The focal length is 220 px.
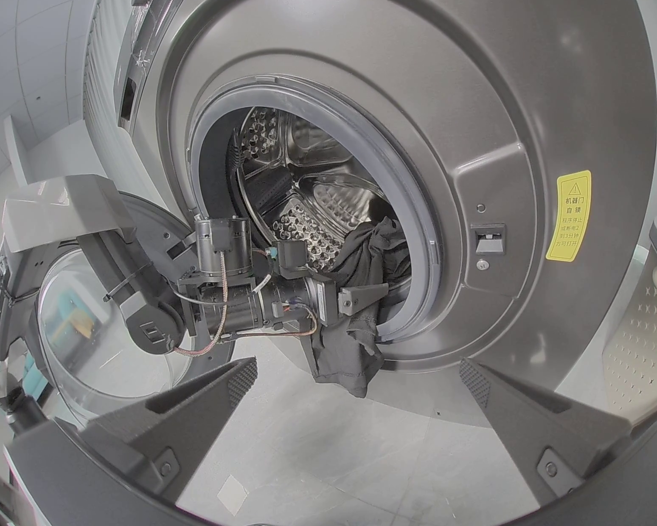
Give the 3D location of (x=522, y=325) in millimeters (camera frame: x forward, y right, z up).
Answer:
(133, 151, -52)

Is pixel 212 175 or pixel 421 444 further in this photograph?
pixel 421 444

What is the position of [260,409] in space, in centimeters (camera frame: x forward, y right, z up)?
(52.0, -18.6, -38.8)

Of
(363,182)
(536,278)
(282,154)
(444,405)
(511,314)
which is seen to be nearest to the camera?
(536,278)

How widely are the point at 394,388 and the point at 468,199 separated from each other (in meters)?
0.354

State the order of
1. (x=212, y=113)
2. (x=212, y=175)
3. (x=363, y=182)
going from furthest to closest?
1. (x=363, y=182)
2. (x=212, y=175)
3. (x=212, y=113)

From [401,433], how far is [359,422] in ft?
0.306

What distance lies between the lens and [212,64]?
13.3 centimetres

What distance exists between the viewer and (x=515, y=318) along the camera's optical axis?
13.4 centimetres

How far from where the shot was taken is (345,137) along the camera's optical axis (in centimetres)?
12.0

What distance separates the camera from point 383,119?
0.347 feet

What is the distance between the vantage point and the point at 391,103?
3.88 inches

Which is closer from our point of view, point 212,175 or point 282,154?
point 212,175

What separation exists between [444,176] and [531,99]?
6.2cm

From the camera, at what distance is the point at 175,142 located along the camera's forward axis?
0.237 meters

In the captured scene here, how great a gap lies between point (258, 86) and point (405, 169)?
117 millimetres

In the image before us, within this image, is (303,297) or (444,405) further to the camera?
(444,405)

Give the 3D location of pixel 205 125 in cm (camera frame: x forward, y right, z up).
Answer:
(17.6, -12.1, 12.8)

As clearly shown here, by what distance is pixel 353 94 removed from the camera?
0.104 meters

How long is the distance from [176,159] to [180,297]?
195 mm

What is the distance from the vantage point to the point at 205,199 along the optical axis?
273mm

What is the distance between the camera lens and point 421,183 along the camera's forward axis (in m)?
0.118

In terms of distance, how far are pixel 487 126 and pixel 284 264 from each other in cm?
21.4
